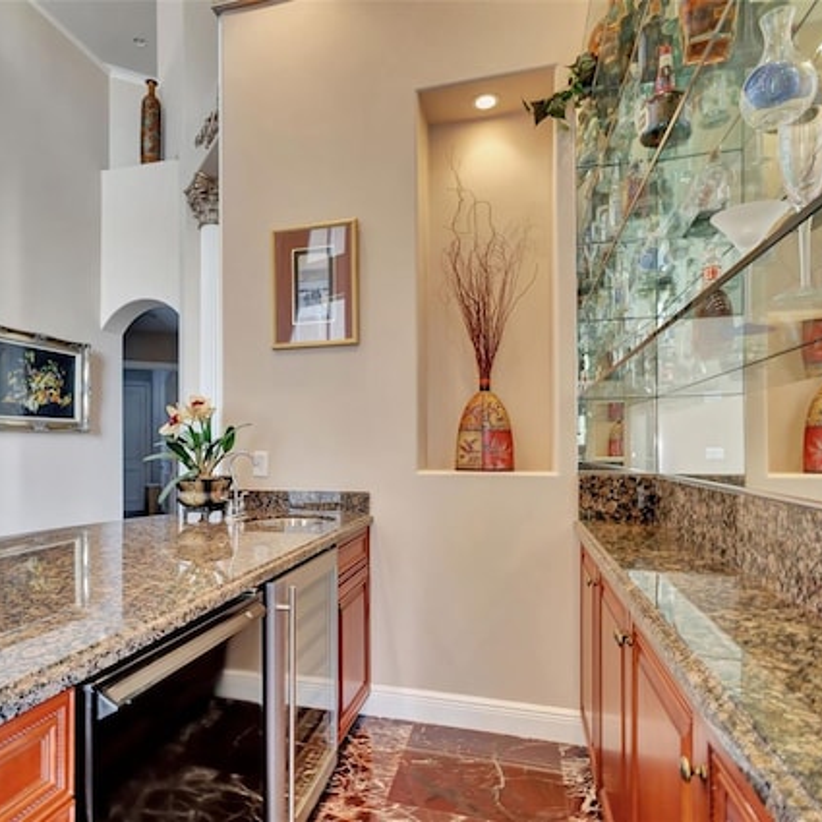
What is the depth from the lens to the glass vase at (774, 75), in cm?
96.8
